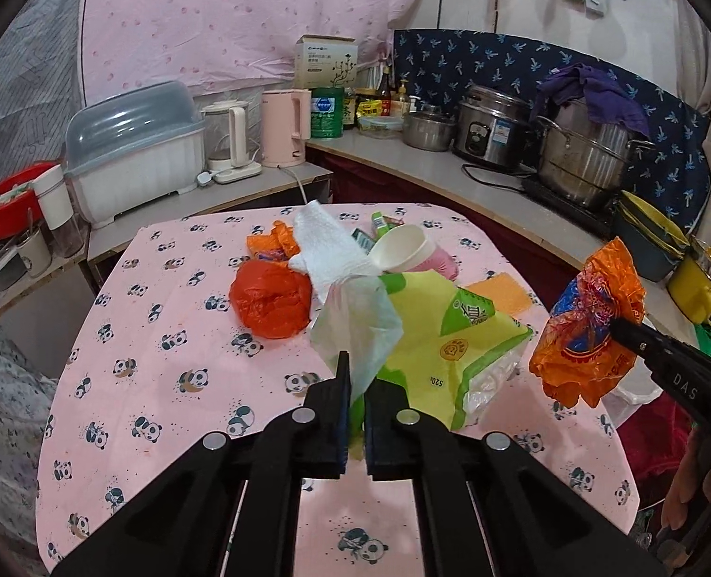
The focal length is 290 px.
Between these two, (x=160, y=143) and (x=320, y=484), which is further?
(x=160, y=143)

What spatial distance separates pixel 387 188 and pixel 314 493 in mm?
724

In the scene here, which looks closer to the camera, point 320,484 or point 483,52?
point 320,484

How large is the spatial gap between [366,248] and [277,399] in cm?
19.1

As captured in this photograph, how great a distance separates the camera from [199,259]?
409mm

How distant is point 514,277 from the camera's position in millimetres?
409

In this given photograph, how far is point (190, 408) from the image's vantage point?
0.232m

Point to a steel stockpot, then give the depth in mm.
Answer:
[587, 157], 470 mm

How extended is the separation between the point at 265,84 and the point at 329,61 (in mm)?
250

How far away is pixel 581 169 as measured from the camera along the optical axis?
1.632 ft

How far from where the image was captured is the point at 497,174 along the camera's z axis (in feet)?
2.495

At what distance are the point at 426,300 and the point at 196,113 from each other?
808 mm

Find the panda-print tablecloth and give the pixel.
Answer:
[167,355]

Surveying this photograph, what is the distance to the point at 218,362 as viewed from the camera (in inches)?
10.83

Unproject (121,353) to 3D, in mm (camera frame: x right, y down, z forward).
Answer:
(-286, 81, 262)

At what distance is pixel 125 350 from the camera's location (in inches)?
10.52

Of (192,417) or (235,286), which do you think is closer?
(192,417)

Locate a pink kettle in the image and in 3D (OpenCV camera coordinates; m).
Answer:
(285, 129), at (-0.205, -0.465, 0.740)

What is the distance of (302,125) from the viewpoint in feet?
2.398

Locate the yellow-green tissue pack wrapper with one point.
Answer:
[450,350]

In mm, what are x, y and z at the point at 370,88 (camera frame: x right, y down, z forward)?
(67, -885, 1066)
